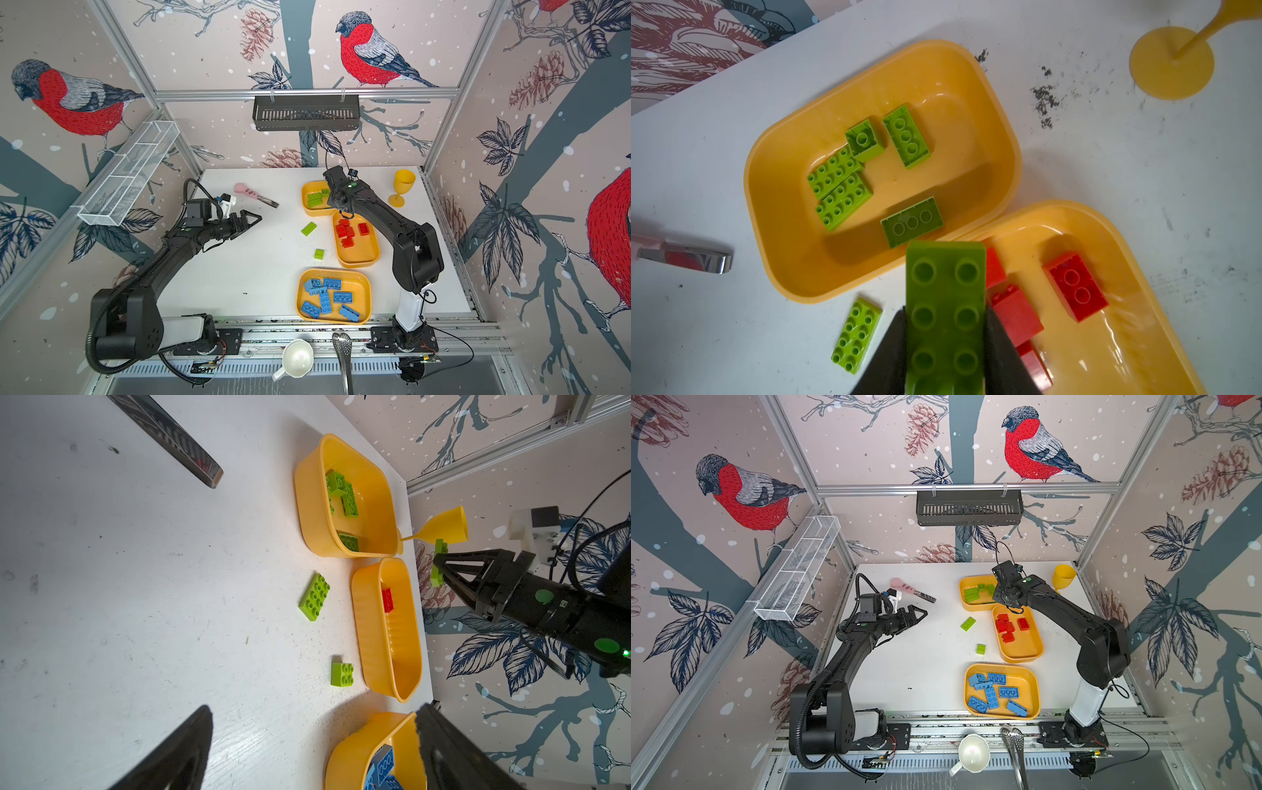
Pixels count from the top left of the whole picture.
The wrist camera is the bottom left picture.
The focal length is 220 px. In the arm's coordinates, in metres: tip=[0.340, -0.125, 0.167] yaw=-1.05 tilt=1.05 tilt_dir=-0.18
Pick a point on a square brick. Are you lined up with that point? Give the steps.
Square brick: at (342, 674)
Spot straight below the gripper: (177, 683)
Error right in the image ≈ 0.221 m
Error up in the image ≈ -0.008 m, after correcting for the viewing angle (in raw pixels, the point is above the landing spot)
Image right, in the arm's axes = (cos(yaw), sin(yaw)) = (cos(-1.05), sin(-1.05)) = (0.498, -0.867)
Image up, in the arm's axes = (-sin(yaw), cos(yaw)) = (0.867, 0.498)
Move = error right × image right + error up × image up = 0.221 × (0.498, -0.867) + (-0.008) × (0.867, 0.498) = (0.103, -0.196) m
Goal = tip + move = (0.340, -0.125) + (0.103, -0.196) = (0.443, -0.321) m
Distance to move = √(0.103² + (-0.196)²) = 0.221 m
Lined up (within 0.02 m)? 0.221 ≥ 0.02, so no
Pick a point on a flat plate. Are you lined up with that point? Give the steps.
Flat plate: at (314, 596)
Spot straight below the gripper: (177, 683)
Error right in the image ≈ 0.164 m
Error up in the image ≈ 0.096 m
Image right, in the arm's axes = (cos(yaw), sin(yaw)) = (cos(-1.05), sin(-1.05)) = (0.498, -0.867)
Image up, in the arm's axes = (-sin(yaw), cos(yaw)) = (0.867, 0.498)
Move = error right × image right + error up × image up = 0.164 × (0.498, -0.867) + 0.096 × (0.867, 0.498) = (0.165, -0.094) m
Goal = tip + move = (0.340, -0.125) + (0.165, -0.094) = (0.505, -0.219) m
Distance to move = √(0.165² + (-0.094)²) = 0.190 m
Lined up (within 0.02 m)? 0.190 ≥ 0.02, so no
